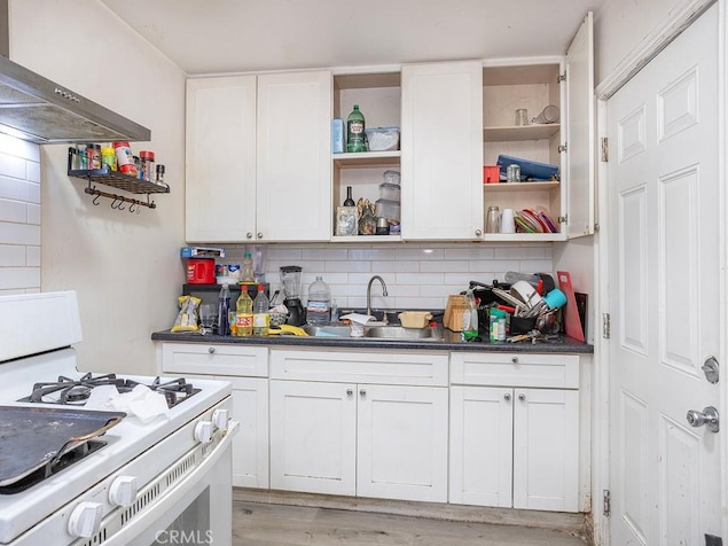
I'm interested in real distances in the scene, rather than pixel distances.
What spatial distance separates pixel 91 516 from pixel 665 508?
1.63 m

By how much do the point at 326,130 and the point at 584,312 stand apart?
5.51ft

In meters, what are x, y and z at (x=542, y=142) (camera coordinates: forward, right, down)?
(2.36, 1.11, -0.81)

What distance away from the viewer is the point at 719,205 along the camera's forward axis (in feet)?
3.31

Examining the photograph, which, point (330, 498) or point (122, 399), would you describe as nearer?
point (122, 399)

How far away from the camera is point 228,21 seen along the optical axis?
1811 mm

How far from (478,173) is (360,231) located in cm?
75

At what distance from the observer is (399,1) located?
1.69 metres

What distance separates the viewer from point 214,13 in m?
1.75

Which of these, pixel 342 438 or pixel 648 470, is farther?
pixel 342 438

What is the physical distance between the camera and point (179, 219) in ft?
7.56

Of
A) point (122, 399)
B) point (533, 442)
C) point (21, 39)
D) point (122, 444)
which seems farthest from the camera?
point (533, 442)

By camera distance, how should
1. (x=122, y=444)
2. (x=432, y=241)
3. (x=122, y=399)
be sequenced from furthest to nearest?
1. (x=432, y=241)
2. (x=122, y=399)
3. (x=122, y=444)

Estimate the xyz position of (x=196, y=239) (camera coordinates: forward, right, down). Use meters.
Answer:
(2.33, -1.02, -0.21)

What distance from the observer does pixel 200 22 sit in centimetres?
183

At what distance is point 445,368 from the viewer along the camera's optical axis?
1868 mm

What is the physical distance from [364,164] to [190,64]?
3.79 ft

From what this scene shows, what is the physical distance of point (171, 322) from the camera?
7.37 feet

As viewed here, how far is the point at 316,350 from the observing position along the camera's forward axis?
1.95 meters

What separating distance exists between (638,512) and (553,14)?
2118 mm

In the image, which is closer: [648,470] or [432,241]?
[648,470]

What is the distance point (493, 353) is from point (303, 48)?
186 cm

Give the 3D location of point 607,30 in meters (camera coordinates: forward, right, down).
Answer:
(1.67, 1.06, -1.06)
